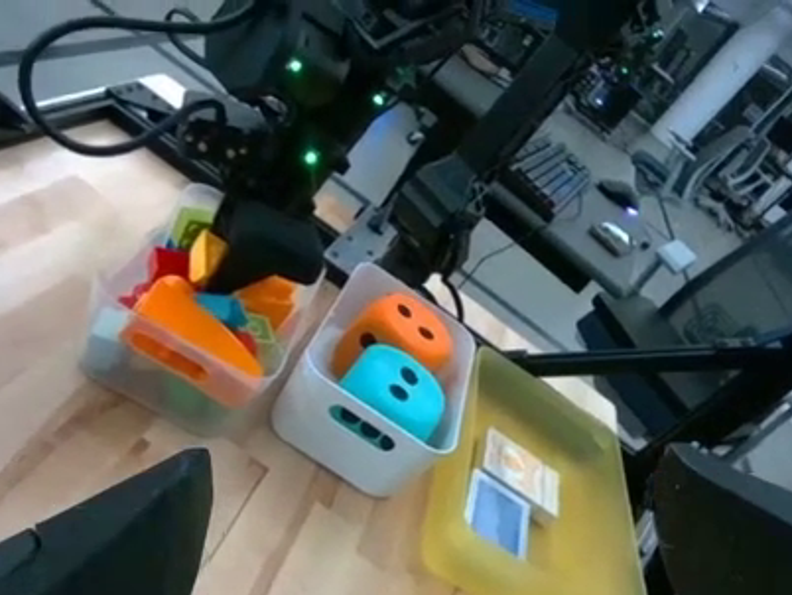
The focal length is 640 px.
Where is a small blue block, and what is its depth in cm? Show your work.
Location: (387, 381)
Edges: (358, 360), (441, 416)
Size in the image = √((441 − 358)² + (416 − 360)²) = 100 px
Physical size ≈ 7.9 cm
Depth = focal length × physical size / size in the image = 640 × 7.9 / 100 = 50.6 cm
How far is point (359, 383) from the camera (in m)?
0.494
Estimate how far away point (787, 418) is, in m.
1.826
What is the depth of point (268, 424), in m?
0.520
